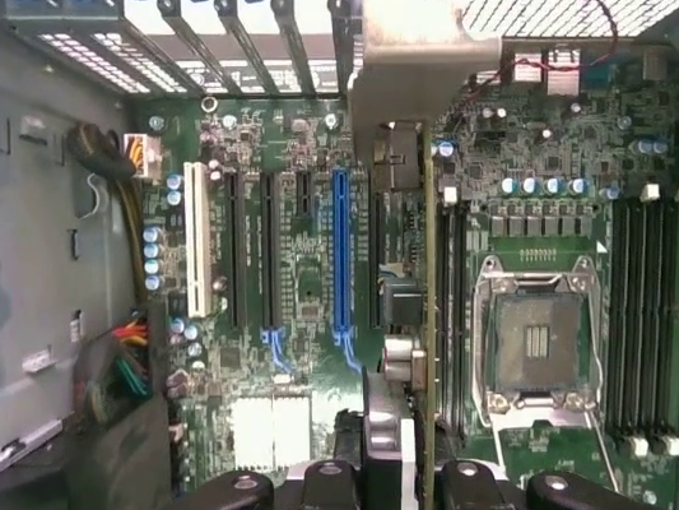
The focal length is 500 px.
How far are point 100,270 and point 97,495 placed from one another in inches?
4.33

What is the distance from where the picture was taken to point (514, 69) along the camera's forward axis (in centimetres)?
26.2

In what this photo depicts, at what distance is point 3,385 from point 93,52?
139mm

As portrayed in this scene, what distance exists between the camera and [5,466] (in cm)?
18.3

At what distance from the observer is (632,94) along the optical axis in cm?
28.6

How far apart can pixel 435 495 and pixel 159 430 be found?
20.3 centimetres

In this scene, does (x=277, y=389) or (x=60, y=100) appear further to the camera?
(x=277, y=389)

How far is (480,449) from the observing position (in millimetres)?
293

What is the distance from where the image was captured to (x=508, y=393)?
0.292 meters

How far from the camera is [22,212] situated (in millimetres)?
204

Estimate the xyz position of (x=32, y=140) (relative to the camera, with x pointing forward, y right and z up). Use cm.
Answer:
(21.1, -12.6, 4.7)

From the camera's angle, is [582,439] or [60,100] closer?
[60,100]

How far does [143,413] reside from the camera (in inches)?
9.82

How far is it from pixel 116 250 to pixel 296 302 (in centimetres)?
10.2

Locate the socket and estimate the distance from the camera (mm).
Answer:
(535,342), 291 mm

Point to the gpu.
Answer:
[427, 380]

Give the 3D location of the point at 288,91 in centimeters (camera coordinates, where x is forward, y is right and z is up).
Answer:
(28.2, -2.8, 9.1)

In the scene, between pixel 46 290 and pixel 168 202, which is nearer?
pixel 46 290

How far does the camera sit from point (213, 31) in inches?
7.90
